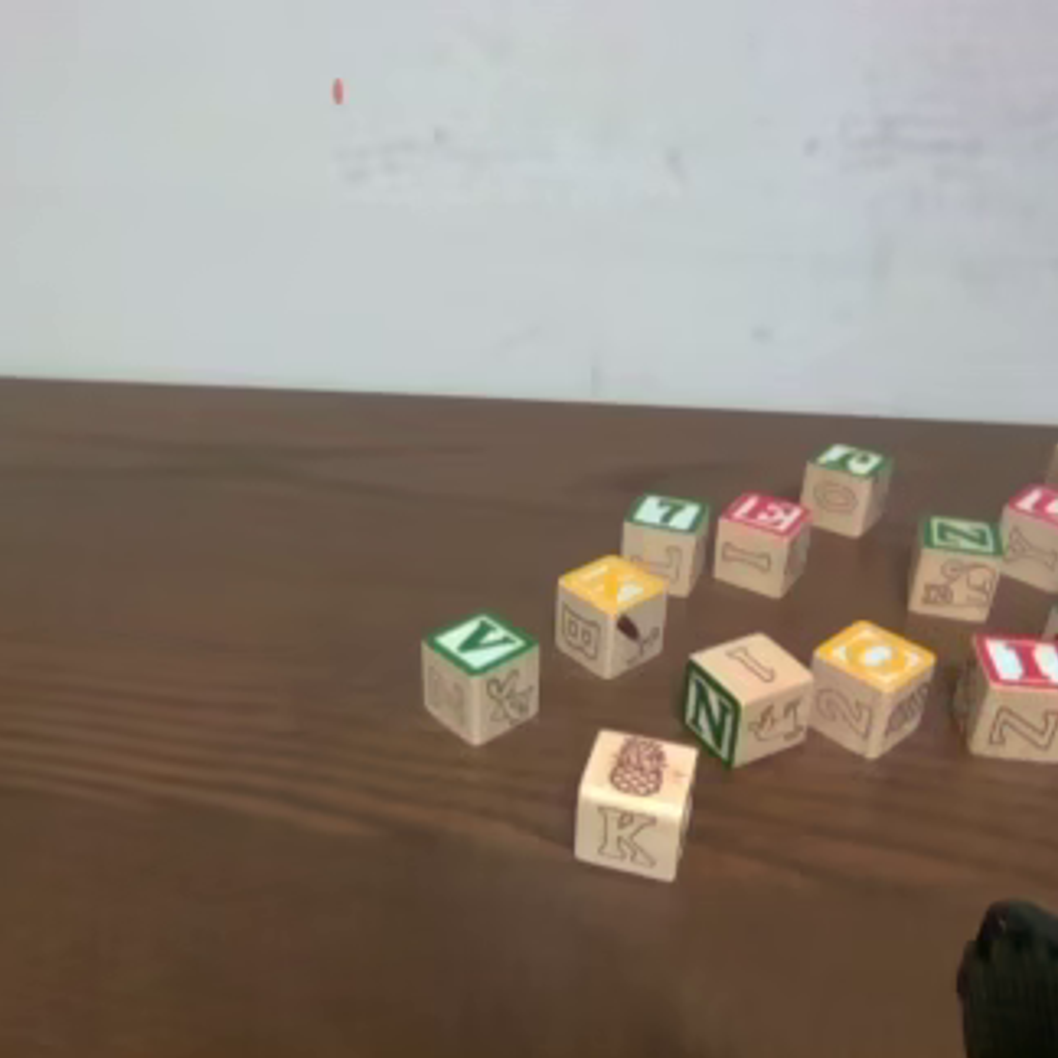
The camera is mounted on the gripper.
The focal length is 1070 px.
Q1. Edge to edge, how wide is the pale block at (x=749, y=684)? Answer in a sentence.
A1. The estimated width of the pale block at (x=749, y=684) is 4.5cm.

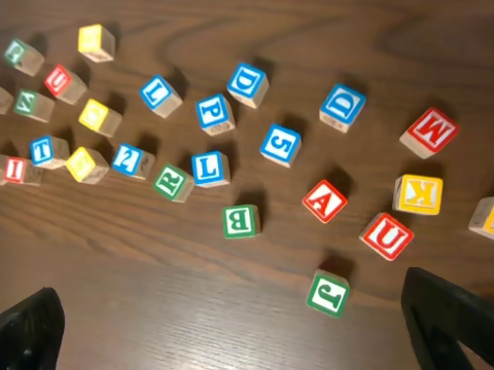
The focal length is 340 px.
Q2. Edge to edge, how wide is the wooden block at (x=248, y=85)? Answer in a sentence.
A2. The estimated width of the wooden block at (x=248, y=85) is 3.7cm.

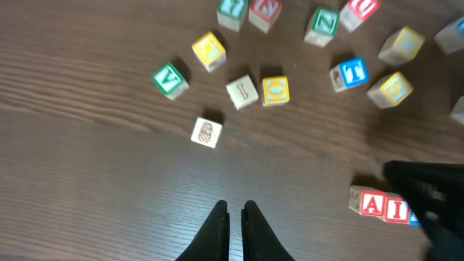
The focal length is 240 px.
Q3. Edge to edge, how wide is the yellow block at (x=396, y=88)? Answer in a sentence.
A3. The estimated width of the yellow block at (x=396, y=88) is 3.1cm.

